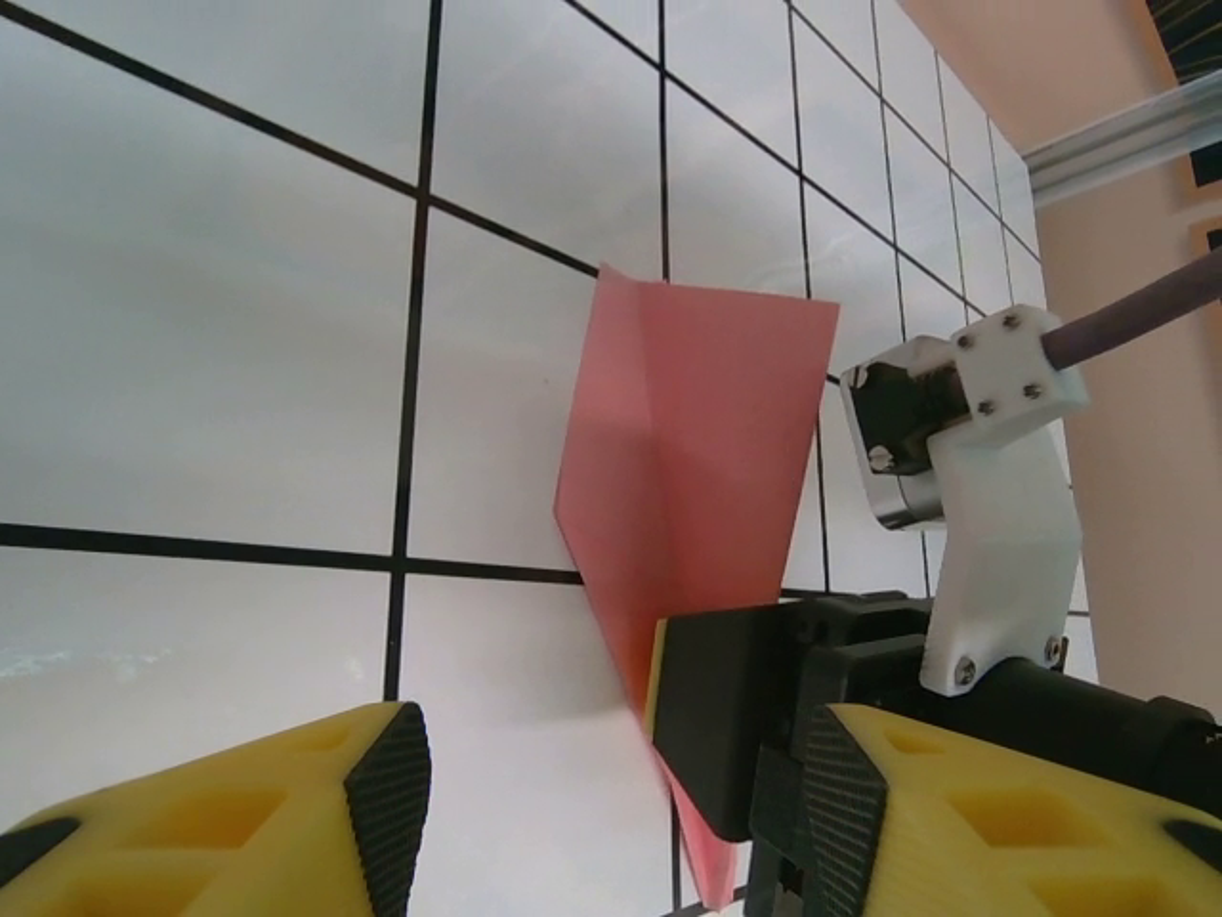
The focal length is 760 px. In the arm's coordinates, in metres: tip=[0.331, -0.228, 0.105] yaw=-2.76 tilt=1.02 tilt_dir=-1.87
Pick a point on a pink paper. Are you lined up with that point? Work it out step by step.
Pink paper: at (631, 511)
Spot straight below the gripper: (289, 706)
Offset right in the picture ≈ 0.102 m
Offset up in the picture ≈ 0.056 m
Picture right, in the arm's axes = (cos(yaw), sin(yaw)) = (cos(-2.76), sin(-2.76)) = (-0.928, -0.372)
Picture up, in the arm's axes = (-sin(yaw), cos(yaw)) = (0.372, -0.928)
Move = offset right * picture right + offset up * picture up = 0.102 * (-0.928, -0.372) + 0.056 * (0.372, -0.928) = (-0.074, -0.090) m
Goal = tip + move = (0.331, -0.228) + (-0.074, -0.090) = (0.257, -0.318) m
Length of the move = sqrt((-0.074)^2 + (-0.090)^2) = 0.117 m
Lined up (within 0.02 m)? 0.117 >= 0.02, so no
